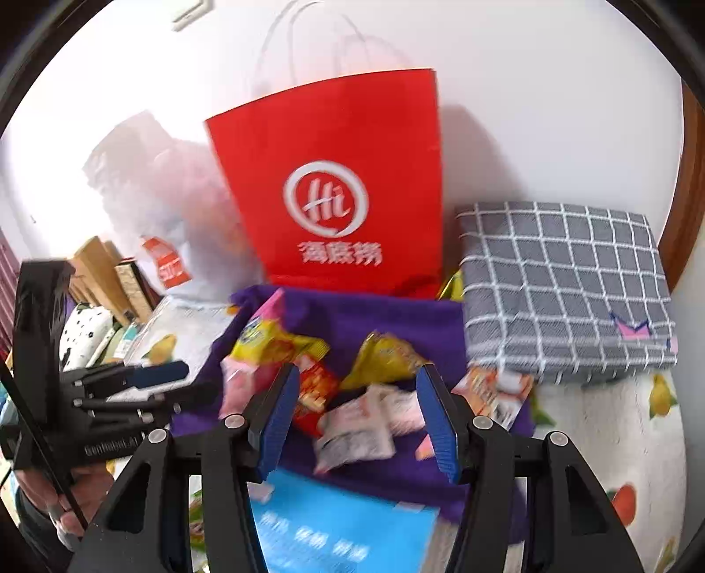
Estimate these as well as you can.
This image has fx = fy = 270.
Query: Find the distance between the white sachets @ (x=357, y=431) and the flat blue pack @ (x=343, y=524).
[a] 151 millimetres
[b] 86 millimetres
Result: b
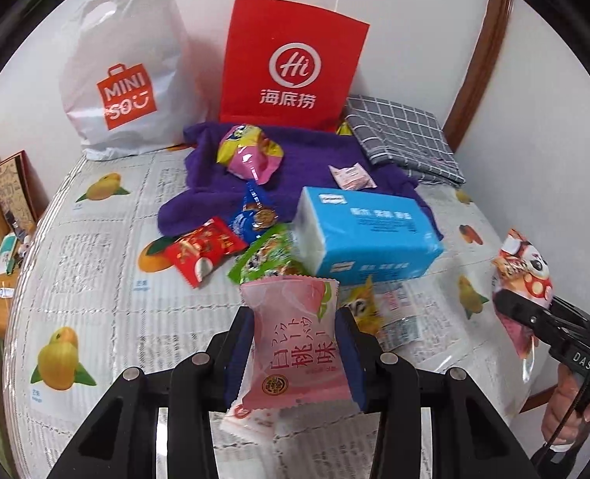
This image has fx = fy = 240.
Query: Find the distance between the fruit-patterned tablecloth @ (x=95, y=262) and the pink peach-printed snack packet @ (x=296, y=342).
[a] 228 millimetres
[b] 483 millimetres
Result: a
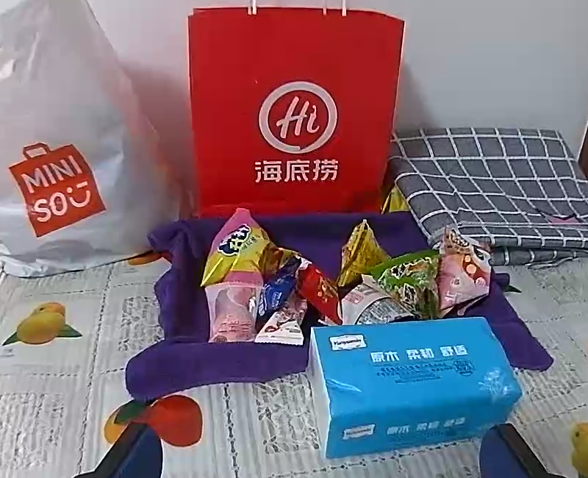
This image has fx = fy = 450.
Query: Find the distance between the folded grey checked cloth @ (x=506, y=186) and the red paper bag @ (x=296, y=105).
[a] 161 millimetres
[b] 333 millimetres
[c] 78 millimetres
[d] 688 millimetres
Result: b
